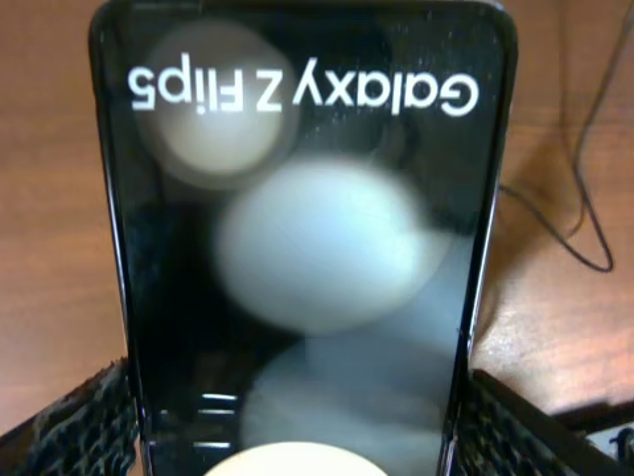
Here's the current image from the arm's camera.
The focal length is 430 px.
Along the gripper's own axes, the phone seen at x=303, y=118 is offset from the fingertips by 0.000 m right, 0.058 m up and 0.004 m forward.
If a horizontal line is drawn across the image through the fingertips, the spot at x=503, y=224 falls above it.
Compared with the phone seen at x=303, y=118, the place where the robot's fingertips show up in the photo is lower.
